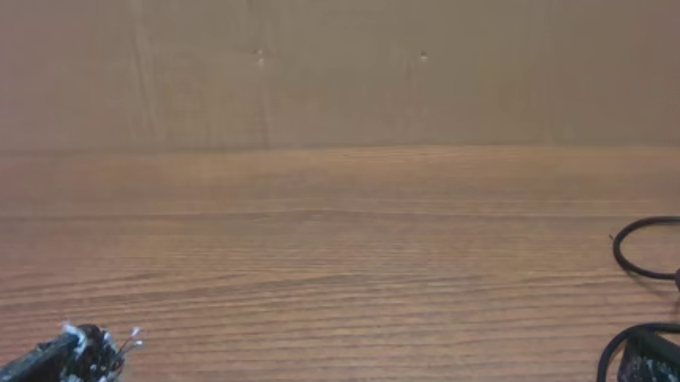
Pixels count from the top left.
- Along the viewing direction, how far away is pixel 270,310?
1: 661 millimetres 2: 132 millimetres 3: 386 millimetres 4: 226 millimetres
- 3: 386 millimetres
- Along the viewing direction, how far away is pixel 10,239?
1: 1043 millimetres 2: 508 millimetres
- 2: 508 millimetres
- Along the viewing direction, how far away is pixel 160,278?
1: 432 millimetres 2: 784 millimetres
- 1: 432 millimetres
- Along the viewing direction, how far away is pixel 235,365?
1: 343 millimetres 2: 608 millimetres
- 1: 343 millimetres
